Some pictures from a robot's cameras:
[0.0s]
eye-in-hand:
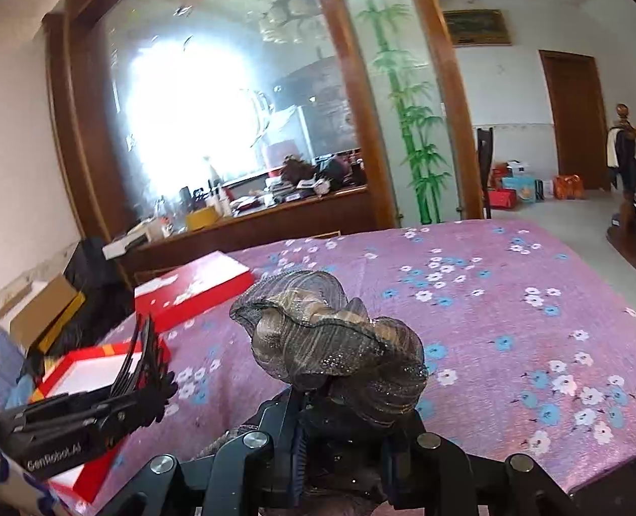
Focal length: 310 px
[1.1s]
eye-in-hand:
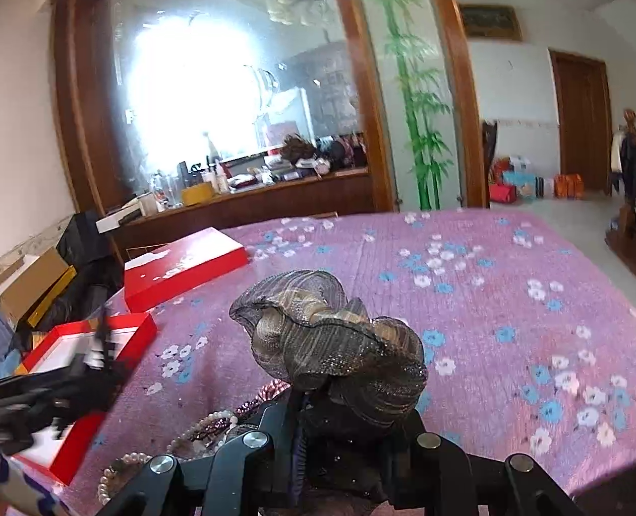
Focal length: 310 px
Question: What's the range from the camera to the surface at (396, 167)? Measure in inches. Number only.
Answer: 34.5

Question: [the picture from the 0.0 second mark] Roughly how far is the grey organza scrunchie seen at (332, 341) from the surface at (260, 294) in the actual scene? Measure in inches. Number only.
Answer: 1.3

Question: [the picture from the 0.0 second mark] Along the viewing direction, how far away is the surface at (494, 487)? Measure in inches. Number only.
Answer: 2.0

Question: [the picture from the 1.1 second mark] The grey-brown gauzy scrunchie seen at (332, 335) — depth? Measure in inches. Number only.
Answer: 3.1

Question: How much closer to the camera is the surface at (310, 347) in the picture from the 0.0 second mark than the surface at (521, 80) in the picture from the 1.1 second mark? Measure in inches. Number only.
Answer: 107.3

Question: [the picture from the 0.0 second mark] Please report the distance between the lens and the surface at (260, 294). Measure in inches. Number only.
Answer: 3.9

